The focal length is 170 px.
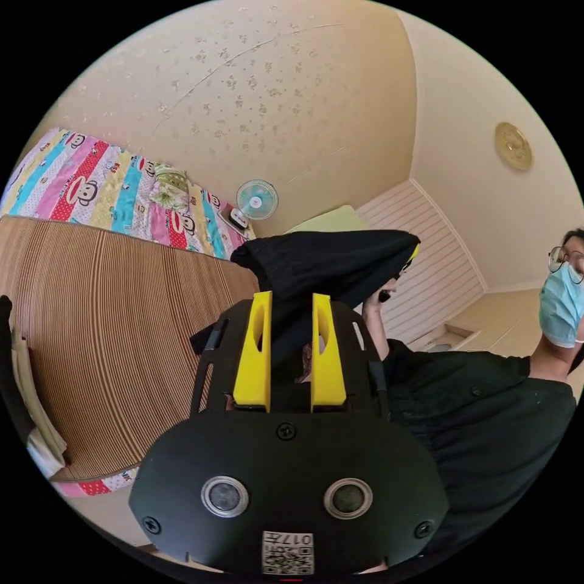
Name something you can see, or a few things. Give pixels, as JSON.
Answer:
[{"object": "striped bamboo mat", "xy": [110, 316]}, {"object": "person", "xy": [480, 395]}, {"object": "black pants", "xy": [328, 267]}, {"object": "patterned sheet", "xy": [97, 188]}, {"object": "small fan", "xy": [257, 198]}]

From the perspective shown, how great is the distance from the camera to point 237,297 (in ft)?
3.814

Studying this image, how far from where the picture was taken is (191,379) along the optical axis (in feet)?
2.023
